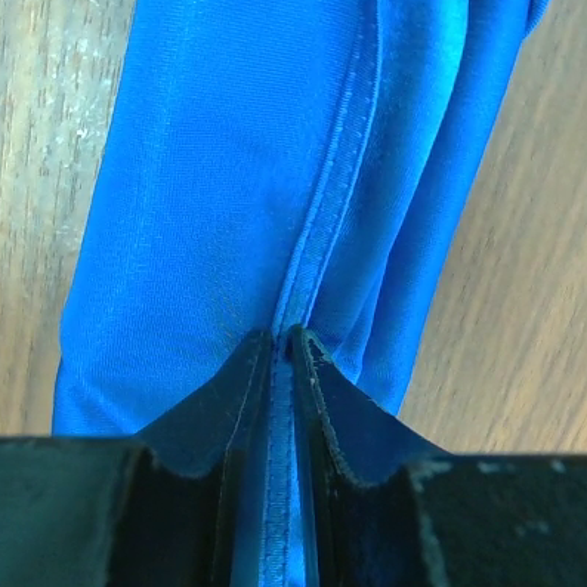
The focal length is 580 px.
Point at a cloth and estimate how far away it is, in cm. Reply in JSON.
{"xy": [321, 53], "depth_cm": 12.6}
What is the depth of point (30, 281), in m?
0.148
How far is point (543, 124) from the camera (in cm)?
13.8
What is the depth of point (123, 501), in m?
0.041
